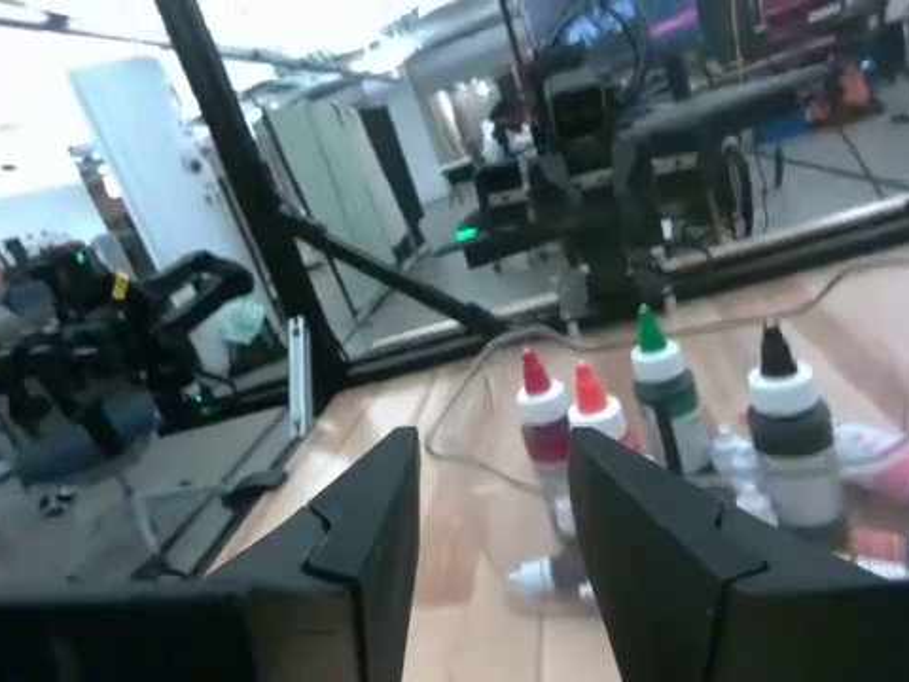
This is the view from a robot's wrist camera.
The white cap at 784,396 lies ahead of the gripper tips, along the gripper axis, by 15.1cm.
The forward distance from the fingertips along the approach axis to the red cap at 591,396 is 17.8cm.
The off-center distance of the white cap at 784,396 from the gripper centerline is 14.5cm right.
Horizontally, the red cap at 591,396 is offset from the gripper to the right.
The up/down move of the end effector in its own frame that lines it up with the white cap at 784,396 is 6.2cm down.
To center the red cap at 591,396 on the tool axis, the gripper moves 6.6cm right and 7.5cm down.
